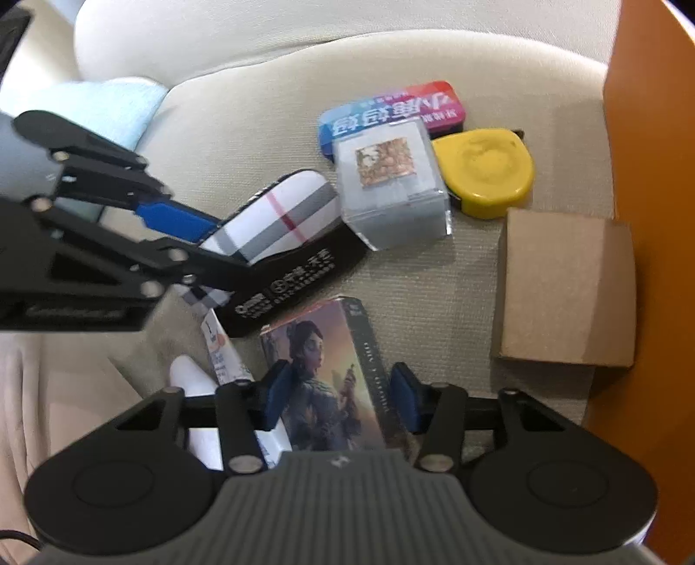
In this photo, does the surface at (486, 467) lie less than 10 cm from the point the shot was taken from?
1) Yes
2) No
1
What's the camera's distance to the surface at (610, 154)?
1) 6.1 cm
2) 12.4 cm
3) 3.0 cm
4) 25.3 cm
2
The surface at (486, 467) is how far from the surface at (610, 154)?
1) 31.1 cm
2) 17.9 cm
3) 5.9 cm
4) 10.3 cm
2
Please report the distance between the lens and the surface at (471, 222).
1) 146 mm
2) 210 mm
1
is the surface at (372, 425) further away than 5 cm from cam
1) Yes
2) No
1
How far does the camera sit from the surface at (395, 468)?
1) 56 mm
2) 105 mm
1
